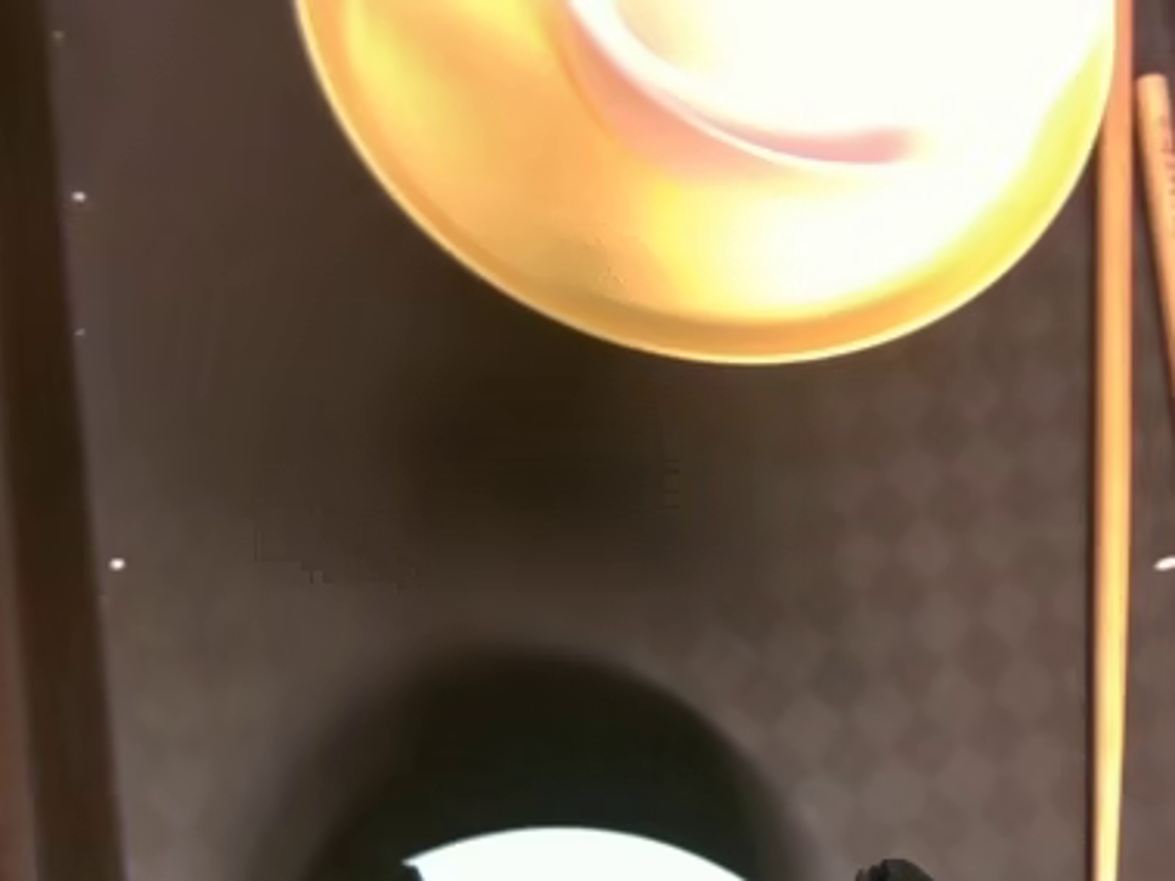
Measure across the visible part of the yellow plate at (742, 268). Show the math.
True span ≈ 15.1 cm
Edge pixels: (372, 169), (1066, 200)
Span in pixels = sqrt((1066 - 372)^2 + (200 - 169)^2) = 695 px
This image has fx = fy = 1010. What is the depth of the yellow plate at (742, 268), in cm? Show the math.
Depth = focal length * true span / span in pixels = 1010 * 15.1 / 695 = 21.9 cm
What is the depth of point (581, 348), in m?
0.23
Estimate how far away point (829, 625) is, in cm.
22.7
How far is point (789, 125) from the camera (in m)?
0.20
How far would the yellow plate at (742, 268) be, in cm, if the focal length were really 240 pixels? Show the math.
Depth = focal length * true span / span in pixels = 240 * 15.1 / 695 = 5.2 cm
